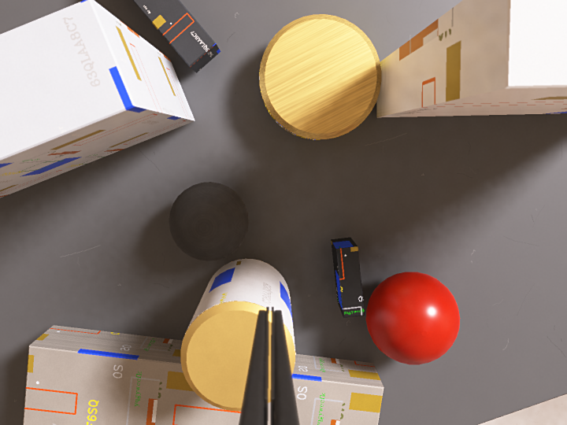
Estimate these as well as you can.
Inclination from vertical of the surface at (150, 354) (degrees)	0
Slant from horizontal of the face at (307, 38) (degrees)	0
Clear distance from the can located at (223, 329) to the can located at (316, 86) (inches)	3.9
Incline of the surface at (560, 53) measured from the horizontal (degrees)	0
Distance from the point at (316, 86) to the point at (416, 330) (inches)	7.0
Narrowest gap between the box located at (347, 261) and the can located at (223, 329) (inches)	1.4
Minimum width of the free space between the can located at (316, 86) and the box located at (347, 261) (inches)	3.0
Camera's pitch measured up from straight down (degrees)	7
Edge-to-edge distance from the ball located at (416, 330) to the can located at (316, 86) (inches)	4.3
